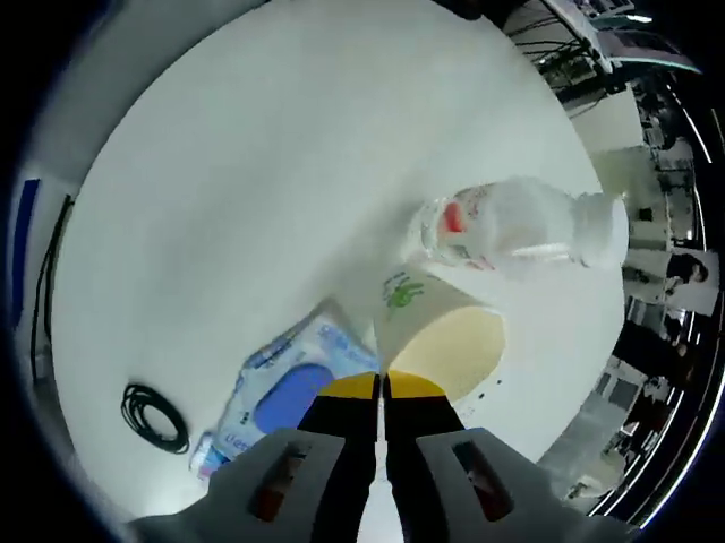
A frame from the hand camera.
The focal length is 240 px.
- What's the distance from my viewpoint to the surface at [412, 161]?
(a) 432 mm
(b) 214 mm
(c) 1761 mm
(d) 872 mm
- b
- Please tell me the depth of the surface at [390, 179] as seen from the camera.
(a) 210 mm
(b) 116 mm
(c) 64 mm
(d) 35 mm
- a
- Distance of the surface at [420, 365] from the lens?
(a) 363 mm
(b) 193 mm
(c) 682 mm
(d) 103 mm
- d
- please estimate depth for the surface at [350, 100]
(a) 280 mm
(b) 89 mm
(c) 131 mm
(d) 191 mm
- d
- depth from camera for the surface at [506, 236]
(a) 103 mm
(b) 53 mm
- a
- Tell which is farther away: the surface at [539, 332] or the surface at [237, 367].
(a) the surface at [237, 367]
(b) the surface at [539, 332]
- b
